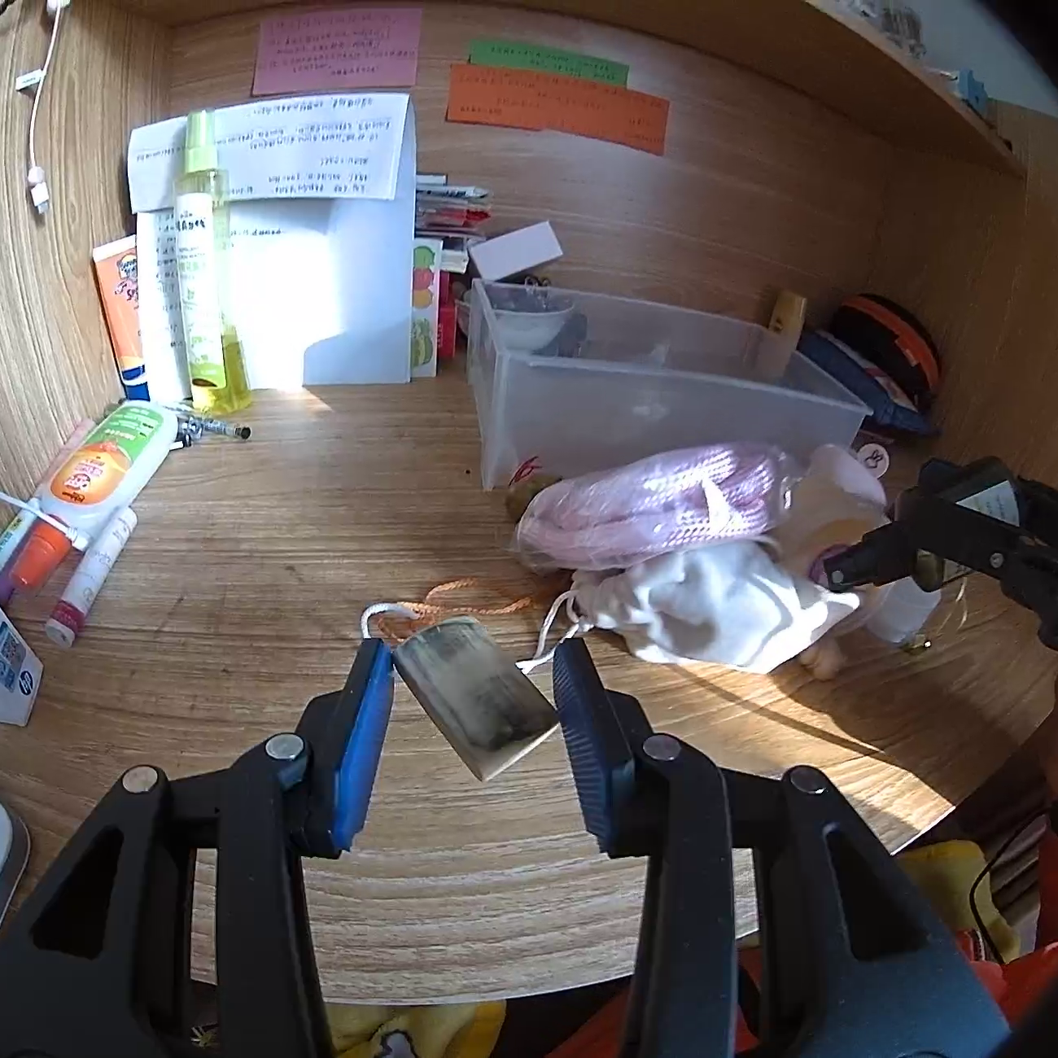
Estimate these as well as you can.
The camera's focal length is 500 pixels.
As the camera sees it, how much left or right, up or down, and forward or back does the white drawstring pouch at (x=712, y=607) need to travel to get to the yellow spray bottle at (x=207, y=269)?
left: 24.5 centimetres, then up: 19.0 centimetres, then forward: 11.0 centimetres

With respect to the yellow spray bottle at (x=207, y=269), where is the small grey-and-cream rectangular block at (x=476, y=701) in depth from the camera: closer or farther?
closer

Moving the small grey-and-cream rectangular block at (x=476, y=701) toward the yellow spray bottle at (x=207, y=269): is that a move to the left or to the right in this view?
left

